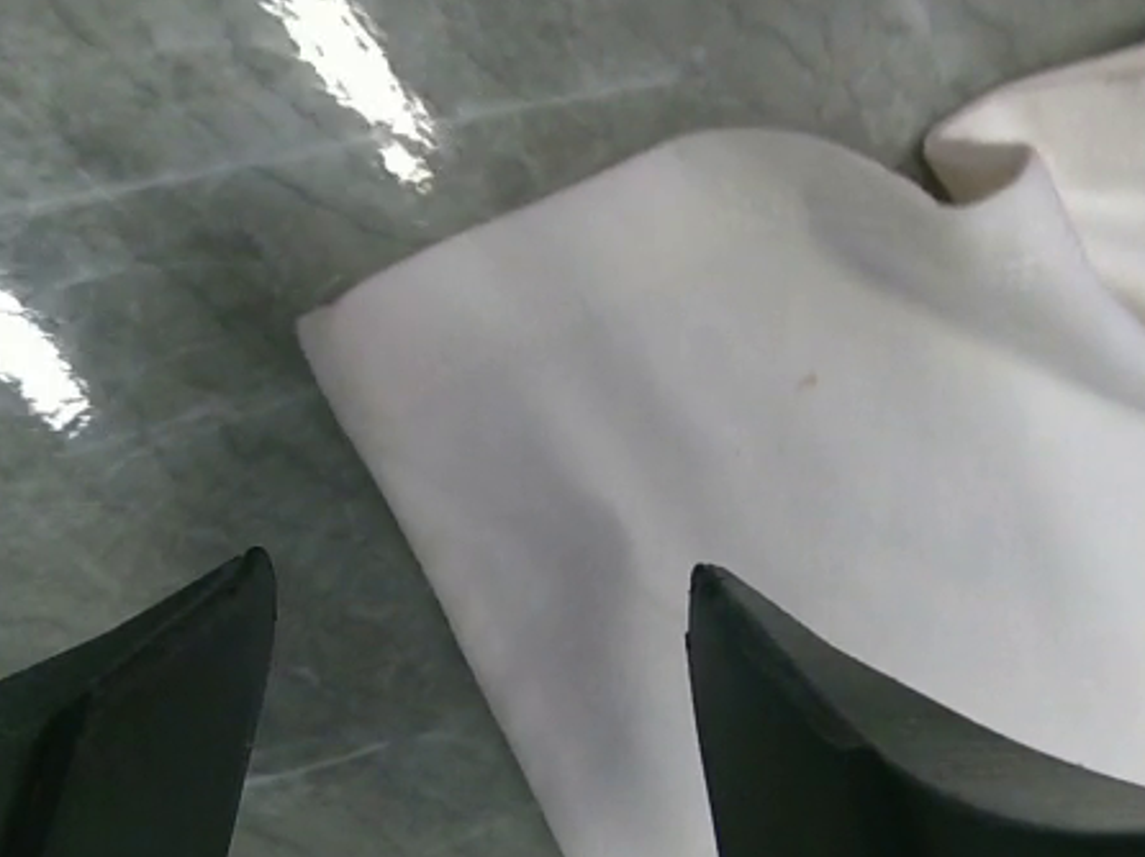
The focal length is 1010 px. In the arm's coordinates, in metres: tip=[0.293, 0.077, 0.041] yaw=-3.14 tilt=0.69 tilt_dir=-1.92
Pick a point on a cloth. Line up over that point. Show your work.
Cloth: pixel (1015, 432)
Spot straight below the gripper: (437, 522)
Offset right in the image ≈ 0.117 m
Offset up in the image ≈ 0.012 m
Image right, in the arm's axes = (cos(yaw), sin(yaw)) = (cos(-3.14), sin(-3.14)) = (-1.000, -0.002)
Image up, in the arm's axes = (-sin(yaw), cos(yaw)) = (0.002, -1.000)
Move = offset right × image right + offset up × image up = 0.117 × (-1.000, -0.002) + 0.012 × (0.002, -1.000) = (-0.117, -0.012) m
Target = tip + move = (0.293, 0.077) + (-0.117, -0.012) = (0.176, 0.065) m
Length of the move = √((-0.117)² + (-0.012)²) = 0.118 m
Lined up before moving (within 0.02 m)? 0.118 ≥ 0.02, so no
